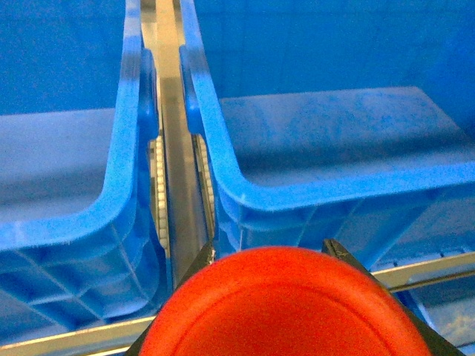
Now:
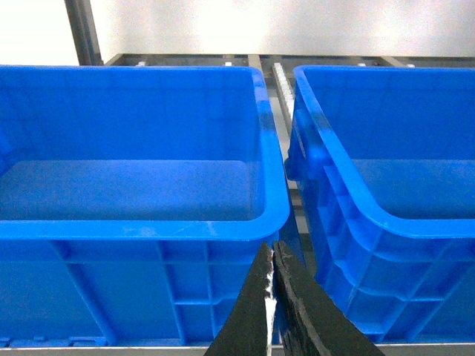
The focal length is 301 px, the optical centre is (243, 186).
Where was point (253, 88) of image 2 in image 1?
[125, 19]
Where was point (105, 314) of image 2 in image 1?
out of view
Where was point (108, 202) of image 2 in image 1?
out of view
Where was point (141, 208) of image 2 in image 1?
[20, 175]
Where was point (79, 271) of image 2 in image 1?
out of view
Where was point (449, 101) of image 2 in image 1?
[359, 24]
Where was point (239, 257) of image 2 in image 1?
[79, 253]
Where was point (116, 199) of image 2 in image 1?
out of view
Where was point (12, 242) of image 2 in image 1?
out of view
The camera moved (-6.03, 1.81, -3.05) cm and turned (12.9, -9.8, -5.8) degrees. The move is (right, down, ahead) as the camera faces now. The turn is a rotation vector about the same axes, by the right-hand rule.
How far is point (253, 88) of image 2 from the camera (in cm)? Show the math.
Match in image 1: (125, 19)
Lens distortion: small
Without the rotation = (125, 19) rotated by (-12.9, 9.8, 5.8) degrees = (201, 97)
Disparity in x = 201 - 253 = -52 px
Pixels from centre = 201 - 243 = -42 px
Depth = (focal length × move right - pixels from centre × move ahead) / disparity = (301 × (-6.03) - (-42) × (-3.05)) / (-52) = (-1815.03 - 128.1) / (-52) = -1943.13 / (-52) = 37.4 cm
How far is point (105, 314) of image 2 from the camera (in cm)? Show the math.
Match in image 1: out of view, so can't triangulate
Depth by eye ≈ 23.3 cm
